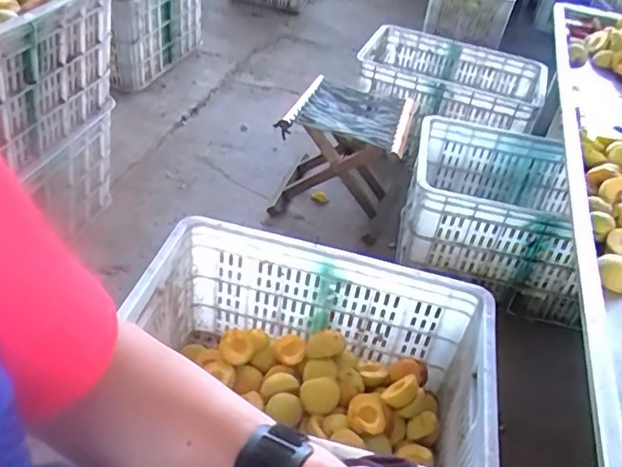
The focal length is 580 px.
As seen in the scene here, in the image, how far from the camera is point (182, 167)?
5.337 feet

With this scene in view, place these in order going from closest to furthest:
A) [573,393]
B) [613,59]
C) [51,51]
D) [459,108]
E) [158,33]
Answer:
[51,51], [573,393], [613,59], [459,108], [158,33]

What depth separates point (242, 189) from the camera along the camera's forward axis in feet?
5.18

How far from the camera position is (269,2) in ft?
8.95

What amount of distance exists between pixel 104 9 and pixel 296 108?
1.630ft

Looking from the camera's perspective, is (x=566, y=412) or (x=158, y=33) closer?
(x=566, y=412)

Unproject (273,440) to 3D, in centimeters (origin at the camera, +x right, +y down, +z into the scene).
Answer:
(-2.2, 12.1, 34.0)

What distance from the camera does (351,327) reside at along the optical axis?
1.06 metres

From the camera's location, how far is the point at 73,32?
104.0 centimetres

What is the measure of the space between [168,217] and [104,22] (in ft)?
1.60

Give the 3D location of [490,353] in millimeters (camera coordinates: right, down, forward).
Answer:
(269, 181, 869)

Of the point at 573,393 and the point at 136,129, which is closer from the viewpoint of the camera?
the point at 573,393

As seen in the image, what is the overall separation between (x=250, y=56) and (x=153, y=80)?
0.57 metres

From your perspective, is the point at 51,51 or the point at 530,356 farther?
the point at 530,356

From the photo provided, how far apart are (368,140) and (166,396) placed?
1.06 metres

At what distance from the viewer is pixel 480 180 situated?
4.923 feet

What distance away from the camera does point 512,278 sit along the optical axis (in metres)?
1.28

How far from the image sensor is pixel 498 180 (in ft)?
4.88

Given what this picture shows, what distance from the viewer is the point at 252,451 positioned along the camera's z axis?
333mm

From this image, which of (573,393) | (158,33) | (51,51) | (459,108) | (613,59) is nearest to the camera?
(51,51)

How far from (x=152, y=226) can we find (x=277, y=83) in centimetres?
90.9

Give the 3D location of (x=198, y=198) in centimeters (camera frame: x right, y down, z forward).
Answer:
(-31.7, -9.8, 163.6)

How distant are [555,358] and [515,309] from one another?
0.19 metres
